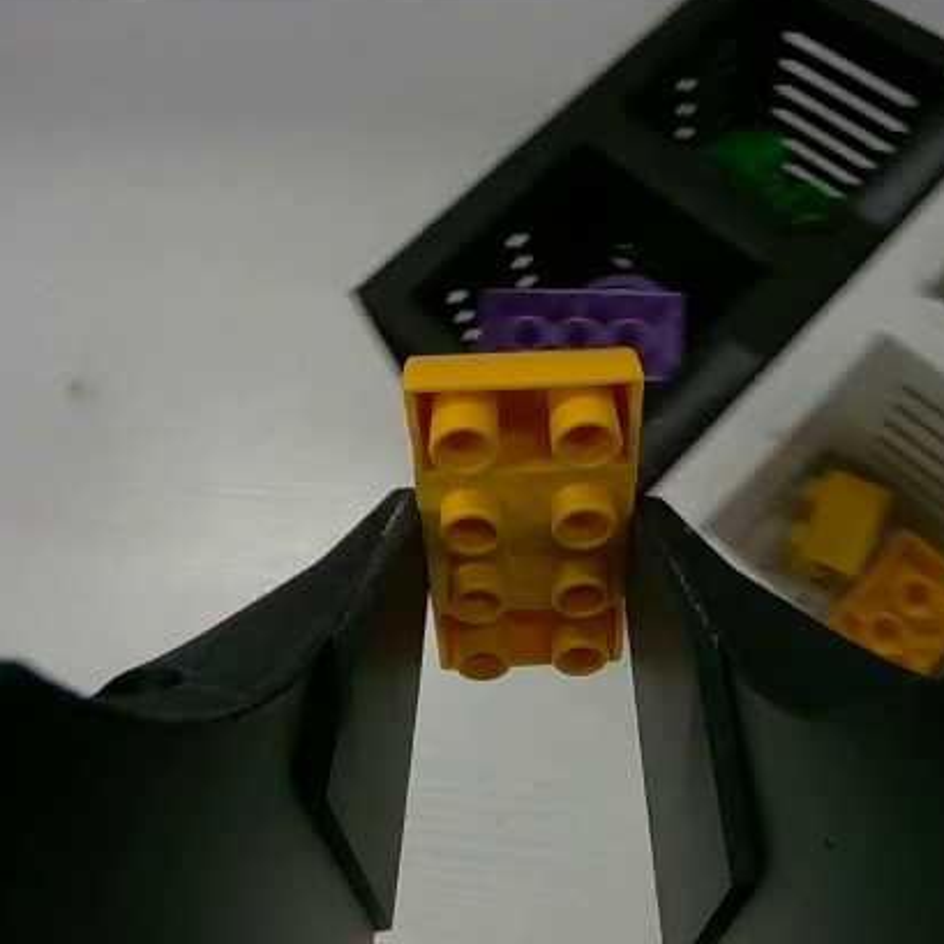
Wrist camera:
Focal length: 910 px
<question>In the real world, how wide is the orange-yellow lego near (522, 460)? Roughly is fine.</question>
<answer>3 centimeters</answer>
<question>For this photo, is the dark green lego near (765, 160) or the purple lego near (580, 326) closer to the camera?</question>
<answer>the purple lego</answer>
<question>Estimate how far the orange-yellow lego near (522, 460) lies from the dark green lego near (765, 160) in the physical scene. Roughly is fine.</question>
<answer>26 centimeters</answer>
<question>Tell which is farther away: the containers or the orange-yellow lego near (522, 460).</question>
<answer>the containers</answer>
